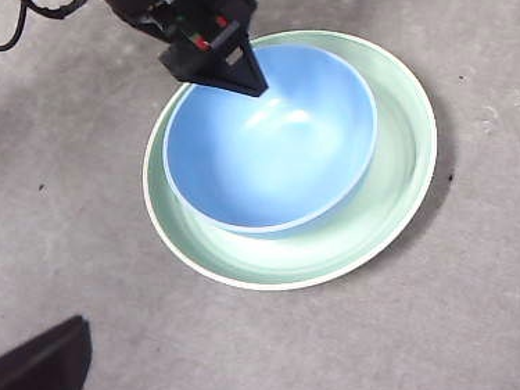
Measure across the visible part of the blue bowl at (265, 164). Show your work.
Physical size ≈ 13.5 cm
Edge pixels: (178, 195), (368, 86)
Size in the image = √((368 - 178)² + (195 - 86)²) = 219 px
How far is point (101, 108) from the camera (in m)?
0.494
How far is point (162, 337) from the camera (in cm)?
39.5
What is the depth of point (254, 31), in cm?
50.6
